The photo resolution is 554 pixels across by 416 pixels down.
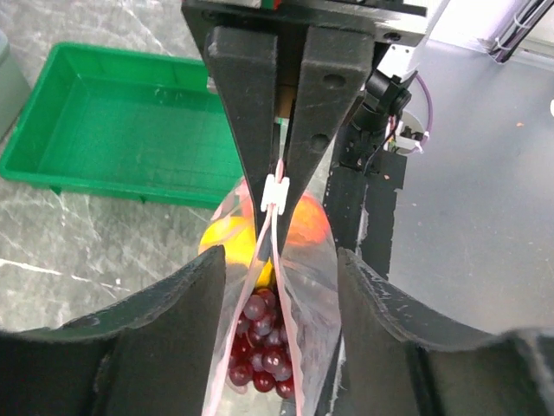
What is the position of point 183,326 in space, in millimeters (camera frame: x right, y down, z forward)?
(-23, 30, 94)

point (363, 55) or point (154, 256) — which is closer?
point (363, 55)

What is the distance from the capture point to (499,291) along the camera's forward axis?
55.0cm

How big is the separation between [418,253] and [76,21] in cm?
73.6

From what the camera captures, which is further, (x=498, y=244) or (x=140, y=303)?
(x=498, y=244)

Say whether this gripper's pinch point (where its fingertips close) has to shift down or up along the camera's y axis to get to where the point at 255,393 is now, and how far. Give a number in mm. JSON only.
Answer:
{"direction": "down", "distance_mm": 220}

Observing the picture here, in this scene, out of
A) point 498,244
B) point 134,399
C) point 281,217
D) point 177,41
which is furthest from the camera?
point 177,41

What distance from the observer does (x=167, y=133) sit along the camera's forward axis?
62.4cm

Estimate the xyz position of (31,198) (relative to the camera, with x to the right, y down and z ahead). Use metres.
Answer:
(-0.360, -0.013, 0.564)

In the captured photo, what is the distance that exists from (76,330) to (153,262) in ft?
1.61

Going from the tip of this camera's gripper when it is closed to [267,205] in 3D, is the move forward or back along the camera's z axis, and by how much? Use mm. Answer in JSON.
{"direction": "forward", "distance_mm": 21}

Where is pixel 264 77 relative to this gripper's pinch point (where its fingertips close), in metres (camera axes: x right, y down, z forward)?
(-0.006, -0.060, -0.028)

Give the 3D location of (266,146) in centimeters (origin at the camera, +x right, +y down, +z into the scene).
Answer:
(-0.4, -2.5, 15.2)

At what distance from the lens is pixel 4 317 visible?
1.633ft

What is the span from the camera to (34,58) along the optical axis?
26.30 inches

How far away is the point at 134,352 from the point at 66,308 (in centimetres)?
52.0

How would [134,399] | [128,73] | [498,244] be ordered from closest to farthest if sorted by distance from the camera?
[134,399] → [498,244] → [128,73]

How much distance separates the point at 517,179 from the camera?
2.082 ft

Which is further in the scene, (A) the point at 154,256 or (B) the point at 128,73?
(B) the point at 128,73

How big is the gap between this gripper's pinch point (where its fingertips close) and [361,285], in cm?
5.4

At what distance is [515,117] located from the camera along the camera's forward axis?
692 mm

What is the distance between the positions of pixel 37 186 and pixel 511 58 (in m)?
0.91

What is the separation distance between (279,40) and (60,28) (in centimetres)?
75.2

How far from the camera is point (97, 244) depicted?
543 mm

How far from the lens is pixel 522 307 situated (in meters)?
0.54

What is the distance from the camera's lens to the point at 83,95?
64.2 centimetres

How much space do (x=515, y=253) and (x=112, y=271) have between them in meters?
0.61
